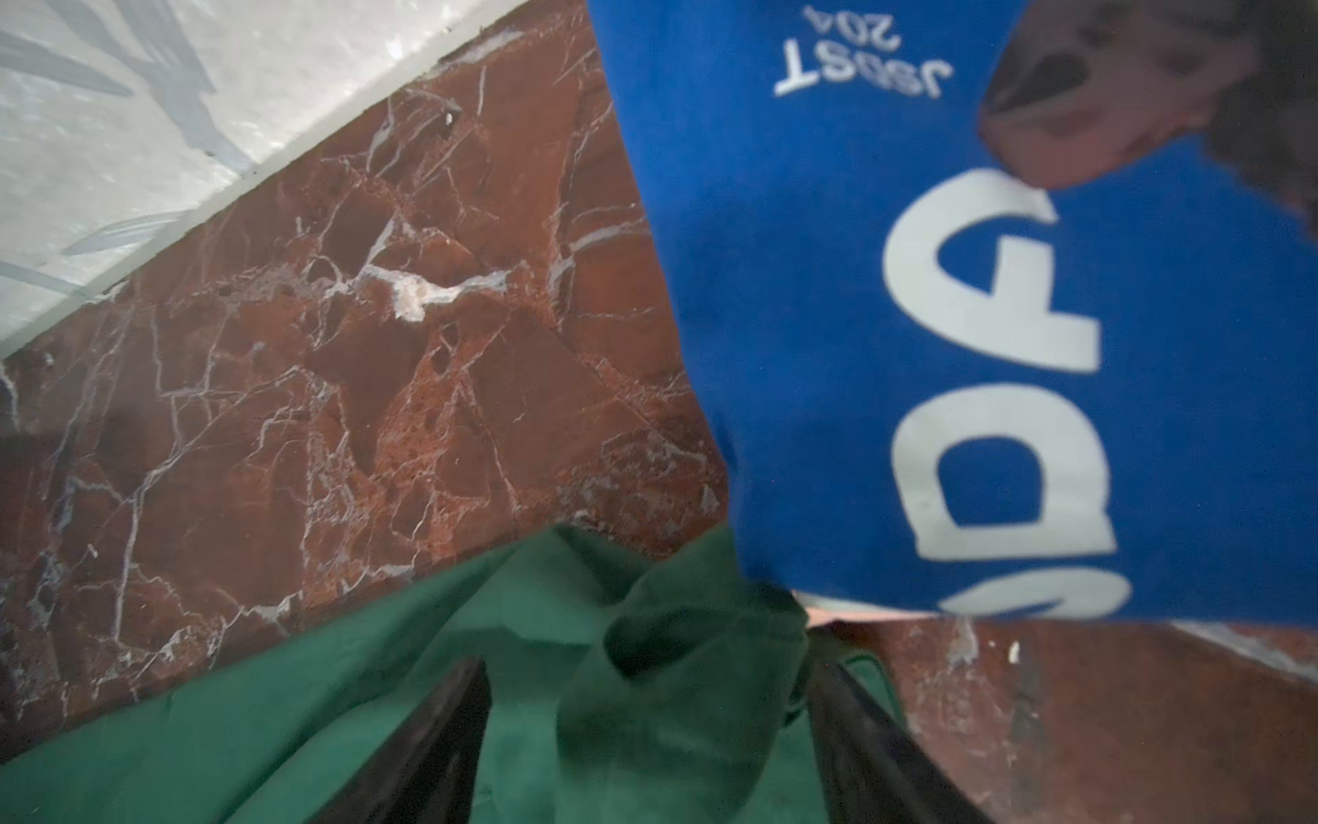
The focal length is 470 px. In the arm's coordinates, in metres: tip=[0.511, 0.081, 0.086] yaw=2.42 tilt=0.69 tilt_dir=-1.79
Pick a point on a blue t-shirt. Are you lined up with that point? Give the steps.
Blue t-shirt: pixel (892, 321)
Where the gripper would land if it went straight down: (713, 595)
Gap right in the image ≈ 0.048 m
Gap up in the image ≈ 0.061 m
Image right, in the arm's axes = (cos(yaw), sin(yaw)) = (cos(2.42), sin(2.42)) = (-0.751, 0.661)
Image up, in the arm's axes = (-sin(yaw), cos(yaw)) = (-0.661, -0.751)
Move = gap right × image right + gap up × image up = 0.048 × (-0.751, 0.661) + 0.061 × (-0.661, -0.751) = (-0.076, -0.014) m
Target = tip + move = (0.511, 0.081) + (-0.076, -0.014) = (0.435, 0.067) m
Length of the move = √((-0.076)² + (-0.014)²) = 0.077 m
Lined up (within 0.02 m)? 0.077 ≥ 0.02, so no
